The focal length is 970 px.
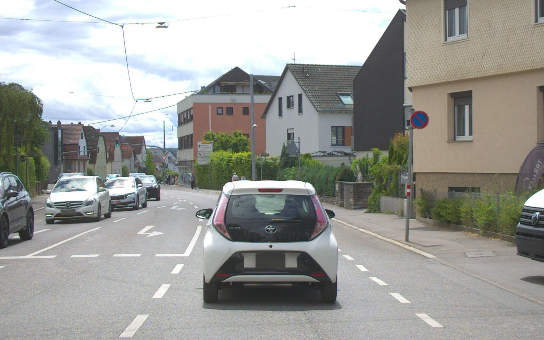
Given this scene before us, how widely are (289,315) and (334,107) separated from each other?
228 ft

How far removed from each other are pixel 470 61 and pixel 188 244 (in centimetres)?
1017

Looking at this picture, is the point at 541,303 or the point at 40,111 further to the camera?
the point at 40,111

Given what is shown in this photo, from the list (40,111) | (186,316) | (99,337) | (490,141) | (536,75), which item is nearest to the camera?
(99,337)

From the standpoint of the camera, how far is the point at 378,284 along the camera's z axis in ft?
45.0

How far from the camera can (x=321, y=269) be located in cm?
1085

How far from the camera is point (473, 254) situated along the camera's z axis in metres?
18.2

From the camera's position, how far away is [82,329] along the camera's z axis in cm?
932

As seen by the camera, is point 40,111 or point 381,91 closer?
point 40,111

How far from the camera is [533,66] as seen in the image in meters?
24.1

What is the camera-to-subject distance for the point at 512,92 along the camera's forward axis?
25.1 m

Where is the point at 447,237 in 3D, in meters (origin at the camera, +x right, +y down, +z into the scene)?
(4.21, 1.66, 23.03)

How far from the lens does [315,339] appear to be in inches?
352

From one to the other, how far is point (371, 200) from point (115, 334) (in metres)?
32.8

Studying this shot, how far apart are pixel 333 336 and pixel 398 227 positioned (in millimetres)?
19177

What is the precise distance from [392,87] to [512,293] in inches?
1684

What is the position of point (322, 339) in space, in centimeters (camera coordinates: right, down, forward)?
(48, 158, 889)

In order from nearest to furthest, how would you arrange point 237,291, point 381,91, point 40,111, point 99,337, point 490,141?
point 99,337 → point 237,291 → point 490,141 → point 40,111 → point 381,91

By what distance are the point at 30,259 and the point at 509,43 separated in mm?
13692

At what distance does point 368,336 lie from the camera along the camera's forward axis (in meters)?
8.93

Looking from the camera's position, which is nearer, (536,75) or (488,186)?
(536,75)

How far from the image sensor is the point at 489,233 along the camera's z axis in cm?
2155

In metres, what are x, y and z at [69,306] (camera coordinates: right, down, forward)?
(-2.28, 1.58, 11.04)
